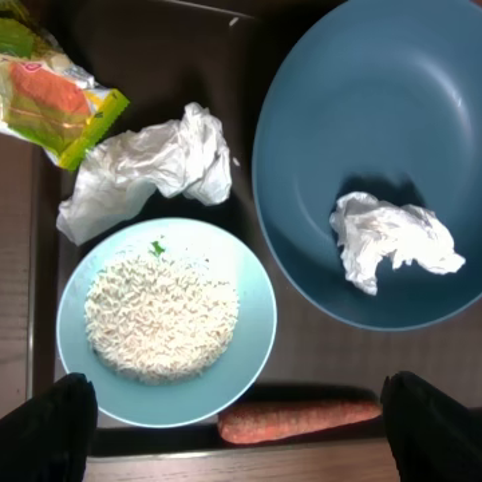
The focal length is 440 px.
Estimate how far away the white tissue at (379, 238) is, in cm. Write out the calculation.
True size ≈ 6.2 cm
Edges: (343, 249), (438, 222)
Apparent size = sqrt((438 - 343)^2 + (249 - 222)^2) = 99 px
Depth = focal length * true size / apparent size = 440 * 6.2 / 99 = 27.6 cm
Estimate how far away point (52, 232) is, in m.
0.257
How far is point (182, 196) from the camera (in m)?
0.273
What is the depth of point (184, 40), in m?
0.260
